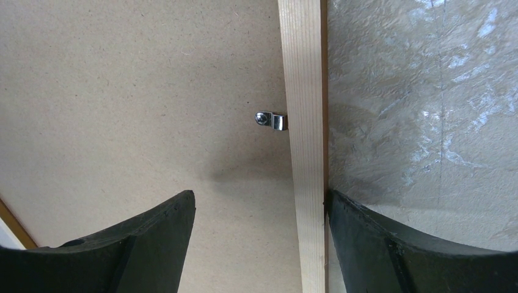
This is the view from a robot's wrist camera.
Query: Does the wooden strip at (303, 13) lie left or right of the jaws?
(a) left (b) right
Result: b
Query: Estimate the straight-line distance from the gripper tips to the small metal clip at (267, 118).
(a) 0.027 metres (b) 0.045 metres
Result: b
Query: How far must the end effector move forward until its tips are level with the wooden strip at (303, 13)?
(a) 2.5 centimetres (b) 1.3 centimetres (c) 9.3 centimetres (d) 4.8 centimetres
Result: a
